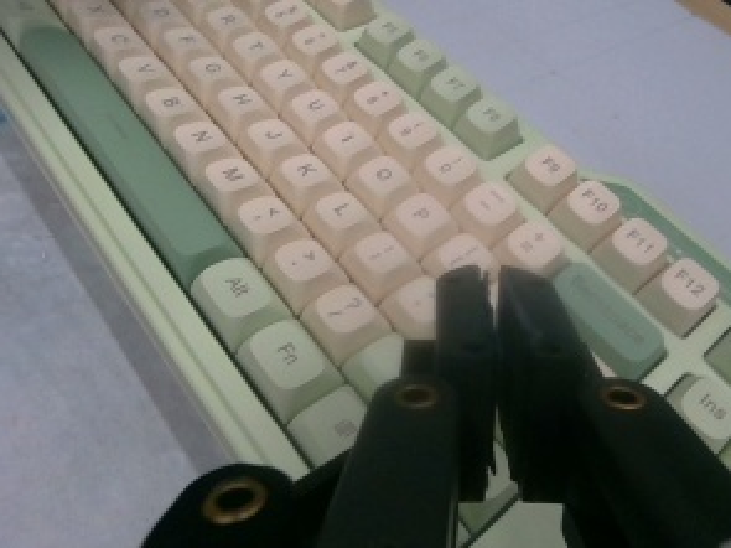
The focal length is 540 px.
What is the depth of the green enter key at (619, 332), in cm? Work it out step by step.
Physical size ≈ 3.6 cm
Edge pixels: (560, 273), (653, 366)
Apparent size = √((653 - 560)² + (366 - 273)²) = 132 px
Depth = focal length × physical size / apparent size = 540 × 3.6 / 132 = 14.7 cm
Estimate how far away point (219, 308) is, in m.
0.134
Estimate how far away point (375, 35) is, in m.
0.201
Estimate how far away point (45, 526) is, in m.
0.124
